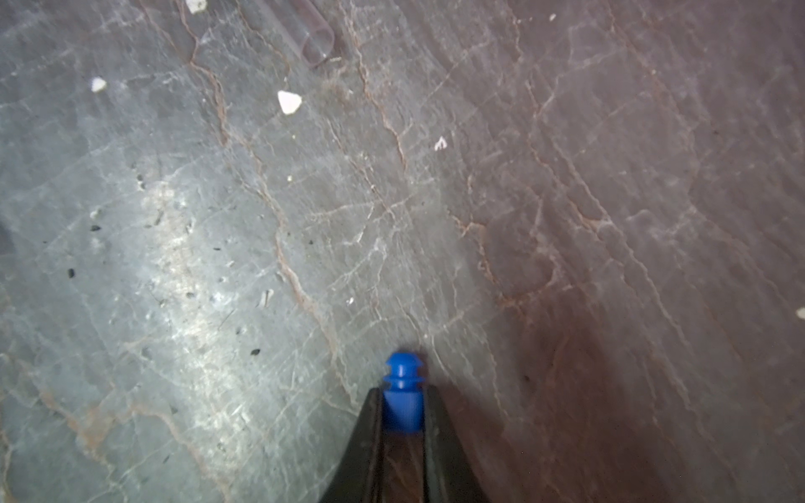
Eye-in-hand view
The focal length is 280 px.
1. in camera coordinates (x right, y down, z forward), what is the position of the test tube? use centimeters.
[-3.7, -8.1, 11.1]
2. Estimate where the blue stopper is relative to the camera in 3D, returning x, y, z in centimeters with axes x right, y down, z forward.
[0.2, 4.6, 8.8]
